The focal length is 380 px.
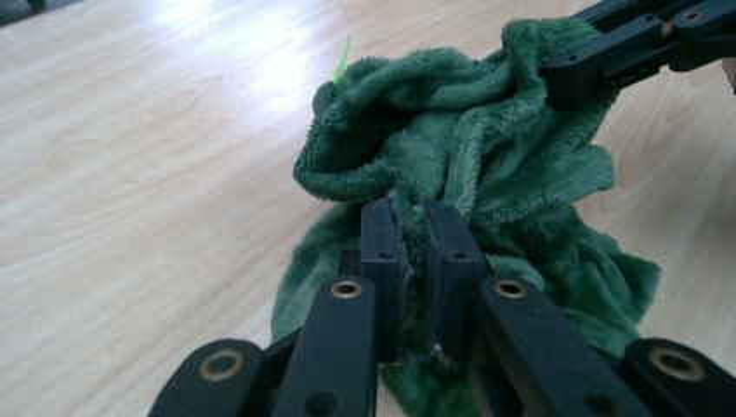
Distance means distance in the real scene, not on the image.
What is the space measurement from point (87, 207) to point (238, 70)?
5.89 inches

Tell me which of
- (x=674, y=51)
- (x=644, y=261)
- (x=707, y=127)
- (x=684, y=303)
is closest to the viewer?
(x=674, y=51)

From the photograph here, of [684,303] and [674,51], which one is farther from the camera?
[684,303]

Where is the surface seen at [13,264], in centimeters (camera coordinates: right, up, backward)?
(-19.3, -3.0, -20.3)

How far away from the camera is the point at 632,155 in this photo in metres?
0.260

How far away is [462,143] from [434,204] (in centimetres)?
3.1

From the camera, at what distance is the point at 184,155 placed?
0.820 feet

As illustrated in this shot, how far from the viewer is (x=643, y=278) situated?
0.569 feet

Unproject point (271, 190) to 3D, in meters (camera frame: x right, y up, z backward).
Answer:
(-0.060, 0.012, -0.236)

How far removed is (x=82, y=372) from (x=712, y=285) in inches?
12.86

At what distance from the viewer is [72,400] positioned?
0.549 ft

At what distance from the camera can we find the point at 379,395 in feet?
0.554

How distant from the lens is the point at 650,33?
132 millimetres

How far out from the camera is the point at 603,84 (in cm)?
14.2

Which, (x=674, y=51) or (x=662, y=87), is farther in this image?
(x=662, y=87)

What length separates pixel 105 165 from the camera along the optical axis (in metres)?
0.243

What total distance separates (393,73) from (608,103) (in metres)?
0.092
